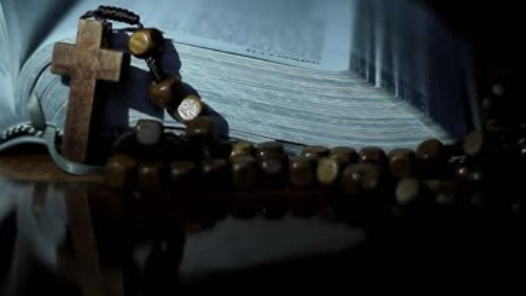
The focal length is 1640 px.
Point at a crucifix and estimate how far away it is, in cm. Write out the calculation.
Pixel: (83, 81)
Edge pixels: (73, 160), (91, 20)
Apparent size = √((91 - 73)² + (160 - 20)²) = 141 px
Real size ≈ 4.1 cm
Depth = focal length · real size / apparent size = 1640 · 4.1 / 141 = 47.7 cm
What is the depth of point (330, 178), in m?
0.470
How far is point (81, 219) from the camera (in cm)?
44.6
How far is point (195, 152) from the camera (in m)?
0.478
